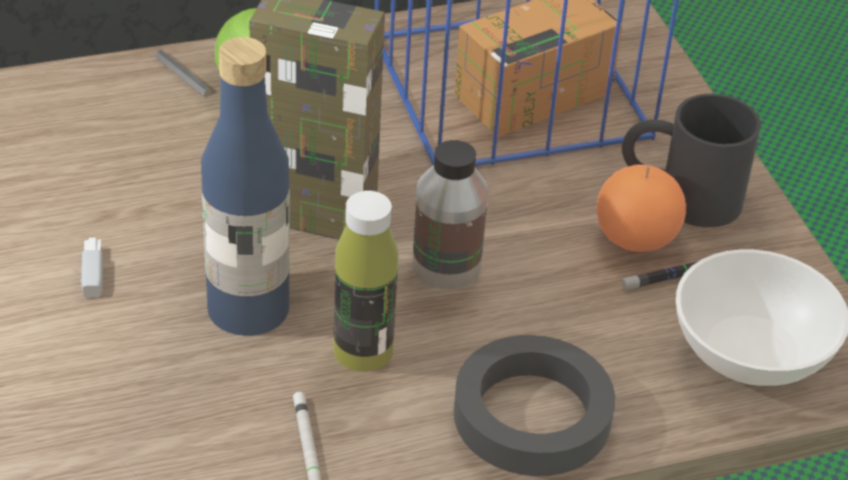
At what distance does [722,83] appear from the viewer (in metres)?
2.938

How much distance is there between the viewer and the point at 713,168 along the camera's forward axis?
1359 mm

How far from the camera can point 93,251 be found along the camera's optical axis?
132.3cm

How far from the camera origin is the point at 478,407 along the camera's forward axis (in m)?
1.213

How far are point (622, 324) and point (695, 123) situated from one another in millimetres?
192

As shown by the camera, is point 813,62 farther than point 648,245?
Yes

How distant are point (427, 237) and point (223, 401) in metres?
0.194

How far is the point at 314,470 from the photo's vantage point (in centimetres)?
118.6

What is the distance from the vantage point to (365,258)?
1197 mm

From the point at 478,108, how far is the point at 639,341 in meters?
0.278

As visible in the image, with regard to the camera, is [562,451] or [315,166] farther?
[315,166]

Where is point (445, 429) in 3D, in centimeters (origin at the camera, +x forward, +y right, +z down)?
(122.9, 1.5, 13.0)

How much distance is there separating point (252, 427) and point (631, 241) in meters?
0.325

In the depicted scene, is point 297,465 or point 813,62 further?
point 813,62

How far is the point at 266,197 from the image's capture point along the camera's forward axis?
1204 millimetres

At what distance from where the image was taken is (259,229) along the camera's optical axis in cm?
122.0

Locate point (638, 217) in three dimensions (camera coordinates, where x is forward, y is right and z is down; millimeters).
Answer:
(1332, 160, -17)
